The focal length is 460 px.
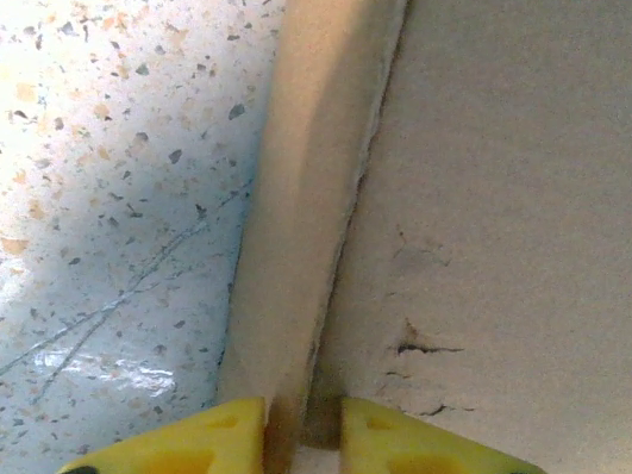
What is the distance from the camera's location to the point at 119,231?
4.48 inches

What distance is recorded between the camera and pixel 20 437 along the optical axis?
4.67 inches

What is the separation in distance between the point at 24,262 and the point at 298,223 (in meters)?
0.07

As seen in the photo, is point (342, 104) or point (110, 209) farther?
point (110, 209)

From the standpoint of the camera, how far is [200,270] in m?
0.12

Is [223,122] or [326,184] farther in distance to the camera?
[223,122]

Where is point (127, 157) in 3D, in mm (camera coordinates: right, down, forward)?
(-45, -19, 110)

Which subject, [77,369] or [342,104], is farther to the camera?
[77,369]

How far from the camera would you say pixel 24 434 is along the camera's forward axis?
4.67 inches

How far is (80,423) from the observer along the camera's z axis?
0.12m

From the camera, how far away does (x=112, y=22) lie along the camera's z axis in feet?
0.33

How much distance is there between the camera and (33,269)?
10.9 cm

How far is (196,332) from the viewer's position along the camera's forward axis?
0.424 feet

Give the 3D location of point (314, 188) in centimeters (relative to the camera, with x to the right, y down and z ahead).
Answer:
(0.0, -0.9, 8.4)

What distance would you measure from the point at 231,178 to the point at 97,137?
0.03 metres

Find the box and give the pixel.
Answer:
(510,206)

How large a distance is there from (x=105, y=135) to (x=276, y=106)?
41 mm

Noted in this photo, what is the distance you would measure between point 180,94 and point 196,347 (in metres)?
0.07
